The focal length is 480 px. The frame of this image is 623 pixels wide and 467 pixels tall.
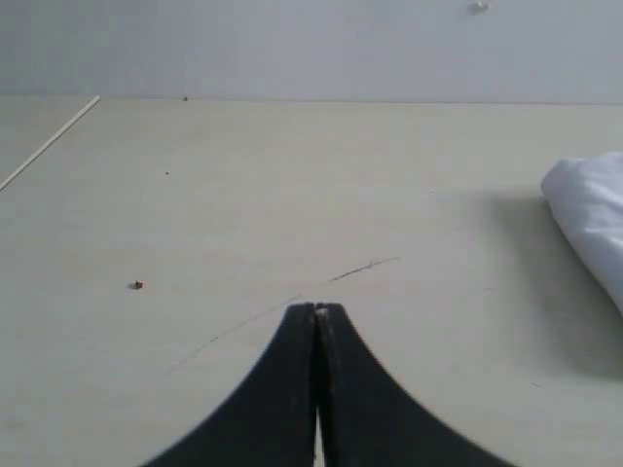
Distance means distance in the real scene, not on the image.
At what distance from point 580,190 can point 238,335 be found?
298 millimetres

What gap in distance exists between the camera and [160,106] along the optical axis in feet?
2.19

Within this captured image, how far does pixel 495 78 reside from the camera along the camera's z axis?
0.64m

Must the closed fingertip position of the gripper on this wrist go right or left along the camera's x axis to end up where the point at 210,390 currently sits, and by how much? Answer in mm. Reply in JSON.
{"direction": "left", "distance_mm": 63}

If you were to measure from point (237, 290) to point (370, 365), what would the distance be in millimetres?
292

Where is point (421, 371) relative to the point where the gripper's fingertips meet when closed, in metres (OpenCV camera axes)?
(0.069, 0.069, 0.185)

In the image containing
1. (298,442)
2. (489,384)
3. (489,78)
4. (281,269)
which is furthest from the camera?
(489,78)

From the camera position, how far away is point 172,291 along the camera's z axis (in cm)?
36.8

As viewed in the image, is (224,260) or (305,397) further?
(224,260)

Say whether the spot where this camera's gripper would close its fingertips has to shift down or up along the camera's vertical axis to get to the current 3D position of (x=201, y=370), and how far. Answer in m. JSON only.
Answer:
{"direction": "down", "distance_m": 0.070}

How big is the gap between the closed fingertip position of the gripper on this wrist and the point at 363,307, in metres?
0.24

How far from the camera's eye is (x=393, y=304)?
13.89 inches

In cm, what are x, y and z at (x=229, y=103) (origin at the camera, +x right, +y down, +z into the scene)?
(-11.3, -15.3, 67.5)

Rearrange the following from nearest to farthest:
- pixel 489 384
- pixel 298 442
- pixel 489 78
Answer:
pixel 298 442 → pixel 489 384 → pixel 489 78

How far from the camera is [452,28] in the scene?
60.3 cm

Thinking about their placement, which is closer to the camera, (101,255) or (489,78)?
(101,255)

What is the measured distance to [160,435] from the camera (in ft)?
0.90

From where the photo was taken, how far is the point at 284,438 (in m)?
0.06

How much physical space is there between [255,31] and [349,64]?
130 mm

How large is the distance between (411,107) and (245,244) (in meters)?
0.35

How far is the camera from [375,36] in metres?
0.61

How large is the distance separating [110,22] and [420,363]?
1.883 feet

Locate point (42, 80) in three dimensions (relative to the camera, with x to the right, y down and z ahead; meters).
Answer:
(-0.379, -0.187, 0.687)

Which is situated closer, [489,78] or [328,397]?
[328,397]

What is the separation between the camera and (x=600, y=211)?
375mm

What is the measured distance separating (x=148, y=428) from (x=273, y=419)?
0.801 feet

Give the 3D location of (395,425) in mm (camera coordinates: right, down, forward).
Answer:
(12, 30, 67)
